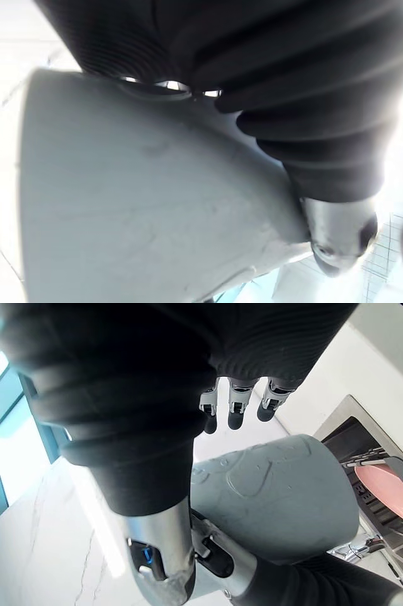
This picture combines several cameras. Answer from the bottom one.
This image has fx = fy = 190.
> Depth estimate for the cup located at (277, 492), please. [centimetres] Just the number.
12.6
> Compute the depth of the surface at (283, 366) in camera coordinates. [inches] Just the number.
3.0
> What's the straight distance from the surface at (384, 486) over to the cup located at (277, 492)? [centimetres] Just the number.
43.2
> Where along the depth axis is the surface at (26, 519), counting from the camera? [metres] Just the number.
0.708
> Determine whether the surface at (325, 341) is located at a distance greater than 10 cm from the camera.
nope
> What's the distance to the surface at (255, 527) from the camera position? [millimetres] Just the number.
122
